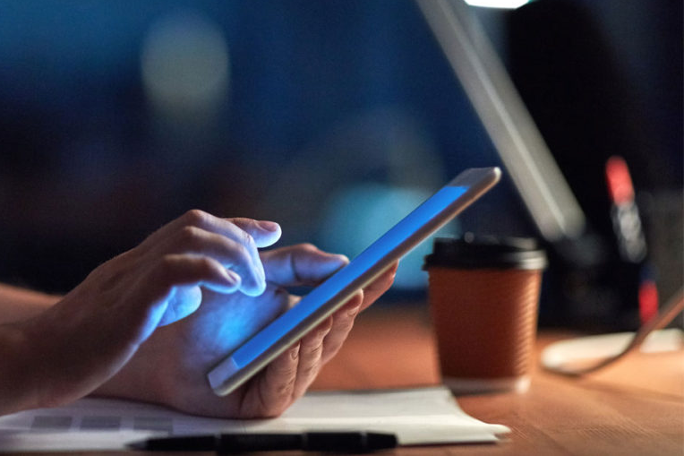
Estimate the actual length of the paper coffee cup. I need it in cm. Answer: 11.1
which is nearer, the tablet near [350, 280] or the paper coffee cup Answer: tablet
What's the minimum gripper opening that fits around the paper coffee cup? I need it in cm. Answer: 7.6
